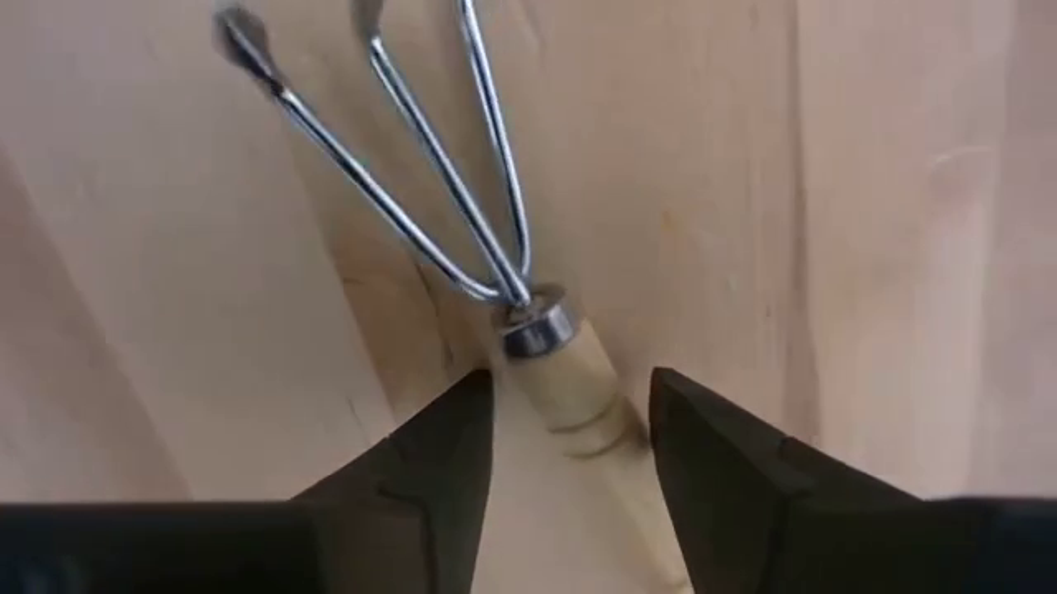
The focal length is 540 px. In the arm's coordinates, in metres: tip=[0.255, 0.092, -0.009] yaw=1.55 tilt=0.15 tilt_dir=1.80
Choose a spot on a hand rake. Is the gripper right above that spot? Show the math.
Hand rake: at (497, 287)
Where the gripper would land: (575, 390)
Gap right in the picture ≈ -0.015 m
Gap up in the picture ≈ 0.022 m
Picture right, in the arm's axes = (cos(yaw), sin(yaw)) = (cos(1.55), sin(1.55)) = (0.021, 1.000)
Picture up, in the arm's axes = (-sin(yaw), cos(yaw)) = (-1.000, 0.021)
Move = gap right × picture right + gap up × picture up = -0.015 × (0.021, 1.000) + 0.022 × (-1.000, 0.021) = (-0.022, -0.015) m
Target = tip + move = (0.255, 0.092) + (-0.022, -0.015) = (0.233, 0.077) m
Distance to move = √((-0.022)² + (-0.015)²) = 0.027 m
Lined up (within 0.02 m)? 0.027 ≥ 0.02, so no
